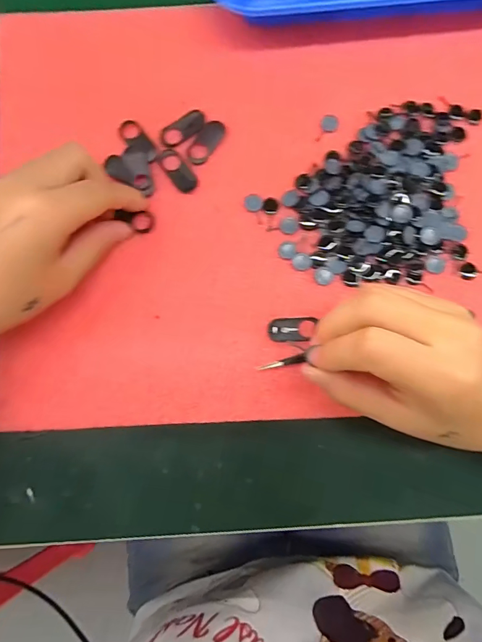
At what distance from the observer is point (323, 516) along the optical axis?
23.8 cm

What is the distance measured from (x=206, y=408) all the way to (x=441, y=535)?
1.232ft

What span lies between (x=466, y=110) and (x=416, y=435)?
204mm

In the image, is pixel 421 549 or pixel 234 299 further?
pixel 421 549

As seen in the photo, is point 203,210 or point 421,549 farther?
point 421,549

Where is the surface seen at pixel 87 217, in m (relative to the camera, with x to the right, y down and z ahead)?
(-0.079, -0.053, 0.207)

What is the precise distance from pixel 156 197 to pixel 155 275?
4.7cm

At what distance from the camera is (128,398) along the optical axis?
23.5cm

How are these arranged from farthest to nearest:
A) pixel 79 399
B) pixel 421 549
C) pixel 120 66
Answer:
pixel 421 549 → pixel 120 66 → pixel 79 399

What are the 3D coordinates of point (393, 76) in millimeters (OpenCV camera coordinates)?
(97, -156, 256)

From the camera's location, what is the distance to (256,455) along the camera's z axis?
0.789ft

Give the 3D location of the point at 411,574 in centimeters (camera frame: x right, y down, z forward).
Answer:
(14.1, 20.9, 33.2)

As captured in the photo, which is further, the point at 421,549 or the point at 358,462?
the point at 421,549

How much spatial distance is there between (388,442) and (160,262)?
176 mm

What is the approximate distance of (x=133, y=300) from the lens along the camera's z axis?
0.241m

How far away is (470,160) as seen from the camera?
248mm

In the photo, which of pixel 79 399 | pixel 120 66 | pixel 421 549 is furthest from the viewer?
pixel 421 549

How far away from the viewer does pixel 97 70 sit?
25.7 centimetres

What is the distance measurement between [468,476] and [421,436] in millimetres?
77

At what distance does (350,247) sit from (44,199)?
0.165 metres

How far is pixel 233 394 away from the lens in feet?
0.770

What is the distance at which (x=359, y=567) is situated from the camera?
1.095ft

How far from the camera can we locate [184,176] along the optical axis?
0.249 meters
